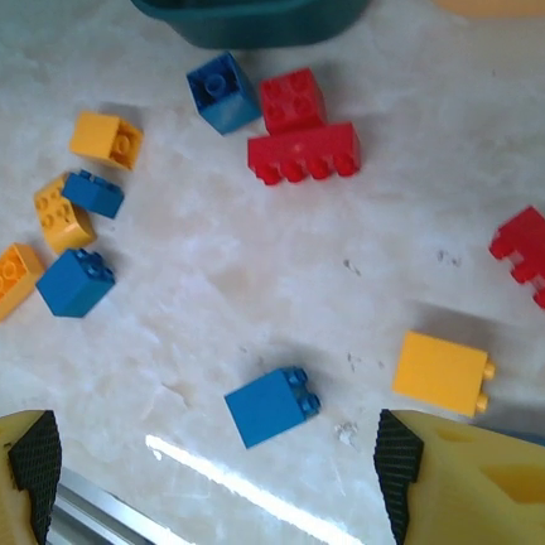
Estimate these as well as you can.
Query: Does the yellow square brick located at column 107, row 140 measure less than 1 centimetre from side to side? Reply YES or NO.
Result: NO
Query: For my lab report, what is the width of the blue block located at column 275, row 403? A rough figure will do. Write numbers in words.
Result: three centimetres
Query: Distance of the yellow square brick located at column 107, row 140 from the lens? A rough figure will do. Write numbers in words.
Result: thirty-five centimetres
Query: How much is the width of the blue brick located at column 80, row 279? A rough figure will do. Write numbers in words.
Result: five centimetres
